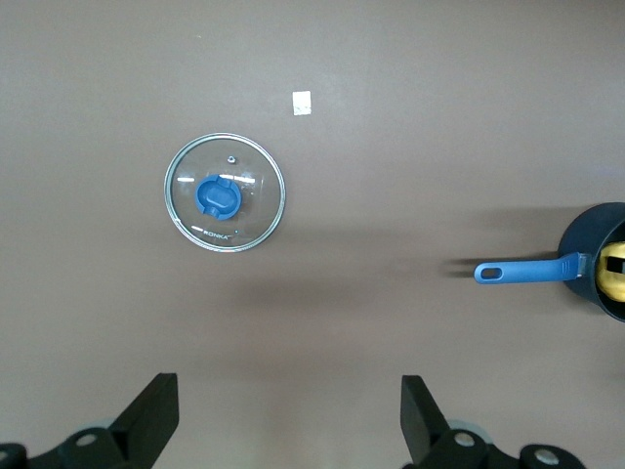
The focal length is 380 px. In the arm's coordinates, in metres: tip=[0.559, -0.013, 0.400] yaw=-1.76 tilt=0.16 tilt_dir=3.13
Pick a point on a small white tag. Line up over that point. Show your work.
Small white tag: pixel (300, 97)
Spot straight below the gripper: (300, 212)
Offset right in the image ≈ 0.005 m
Offset up in the image ≈ 0.161 m
Image right, in the arm's axes = (cos(yaw), sin(yaw)) = (cos(-1.76), sin(-1.76)) = (-0.188, -0.982)
Image up, in the arm's axes = (-sin(yaw), cos(yaw)) = (0.982, -0.188)
Move = offset right · image right + offset up · image up = 0.005 · (-0.188, -0.982) + 0.161 · (0.982, -0.188) = (0.157, -0.035) m
Target = tip + move = (0.559, -0.013) + (0.157, -0.035) = (0.716, -0.048) m
Distance to move = √(0.157² + (-0.035)²) = 0.161 m
Lined up before moving (within 0.02 m)? 0.161 ≥ 0.02, so no
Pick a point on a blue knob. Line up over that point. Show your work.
Blue knob: pixel (218, 194)
Spot straight below the gripper: (300, 212)
Offset right in the image ≈ -0.107 m
Offset up in the image ≈ 0.034 m
Image right, in the arm's axes = (cos(yaw), sin(yaw)) = (cos(-1.76), sin(-1.76)) = (-0.188, -0.982)
Image up, in the arm's axes = (-sin(yaw), cos(yaw)) = (0.982, -0.188)
Move = offset right · image right + offset up · image up = -0.107 · (-0.188, -0.982) + 0.034 · (0.982, -0.188) = (0.054, 0.099) m
Target = tip + move = (0.559, -0.013) + (0.054, 0.099) = (0.613, 0.086) m
Distance to move = √(0.054² + 0.099²) = 0.113 m
Lined up before moving (within 0.02 m)? 0.113 ≥ 0.02, so no
